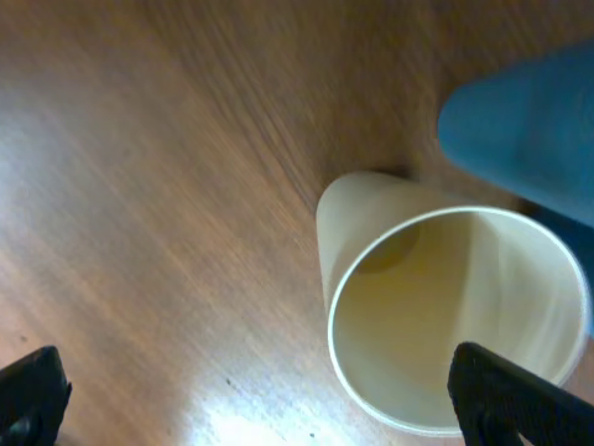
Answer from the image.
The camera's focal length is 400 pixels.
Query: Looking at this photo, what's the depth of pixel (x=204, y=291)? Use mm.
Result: 321
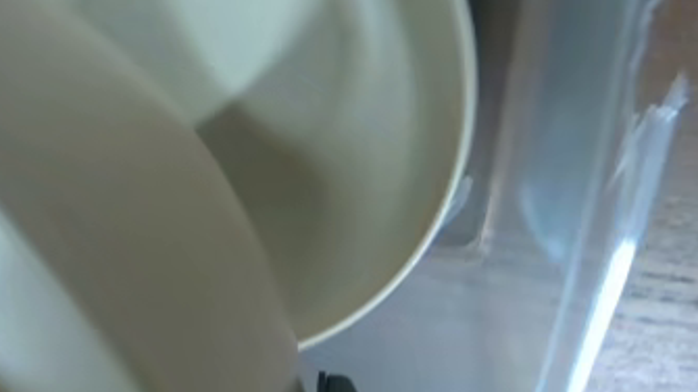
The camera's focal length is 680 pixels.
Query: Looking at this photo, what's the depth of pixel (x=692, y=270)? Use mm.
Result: 273
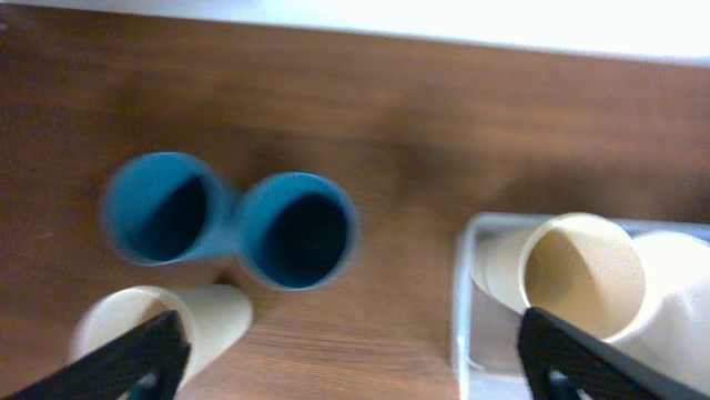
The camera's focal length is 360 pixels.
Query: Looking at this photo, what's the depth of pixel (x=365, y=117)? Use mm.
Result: 468
